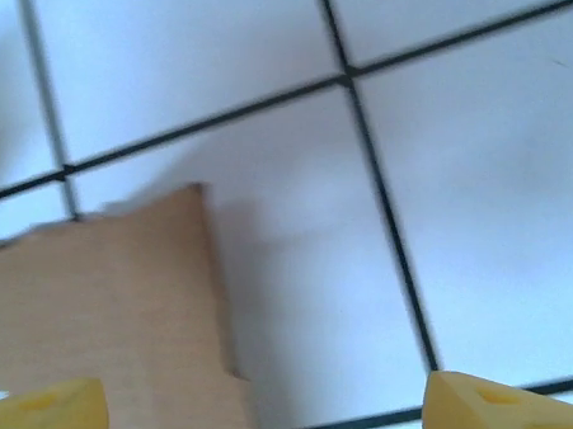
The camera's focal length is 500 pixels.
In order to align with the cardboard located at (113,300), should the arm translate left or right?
Left.

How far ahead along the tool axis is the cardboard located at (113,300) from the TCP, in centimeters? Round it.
Still 7 centimeters.

